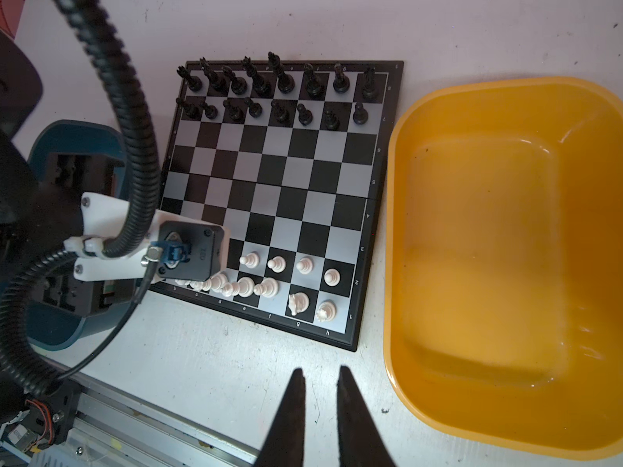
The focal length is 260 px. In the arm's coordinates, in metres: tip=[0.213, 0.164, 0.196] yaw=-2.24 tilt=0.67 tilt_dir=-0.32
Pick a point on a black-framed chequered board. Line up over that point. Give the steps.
Black-framed chequered board: at (286, 182)
Where the gripper would land: (360, 315)
Offset right in the picture ~ -0.078 m
Offset up in the picture ~ 0.132 m
Picture right, in the arm's axes = (cos(yaw), sin(yaw)) = (cos(-2.24), sin(-2.24)) = (-0.620, -0.784)
Picture up, in the arm's axes = (-sin(yaw), cos(yaw)) = (0.784, -0.620)
Move = offset right * picture right + offset up * picture up = -0.078 * (-0.620, -0.784) + 0.132 * (0.784, -0.620) = (0.152, -0.021) m
Goal = tip + move = (0.213, 0.164) + (0.152, -0.021) = (0.365, 0.143) m
Length of the move = sqrt(0.152**2 + (-0.021)**2) = 0.153 m
Lined up to begin with (within 0.02 m)? 0.153 >= 0.02, so no
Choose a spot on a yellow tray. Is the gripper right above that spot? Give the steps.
Yellow tray: at (520, 344)
Where the gripper would land: (360, 315)
Offset right in the picture ~ 0.138 m
Offset up in the picture ~ -0.022 m
Picture right, in the arm's axes = (cos(yaw), sin(yaw)) = (cos(-2.24), sin(-2.24)) = (-0.620, -0.784)
Picture up, in the arm's axes = (-sin(yaw), cos(yaw)) = (0.784, -0.620)
Move = offset right * picture right + offset up * picture up = 0.138 * (-0.620, -0.784) + (-0.022) * (0.784, -0.620) = (-0.103, -0.095) m
Goal = tip + move = (0.213, 0.164) + (-0.103, -0.095) = (0.110, 0.069) m
Length of the move = sqrt((-0.103)**2 + (-0.095)**2) = 0.140 m
Lined up (within 0.02 m)? 0.140 >= 0.02, so no
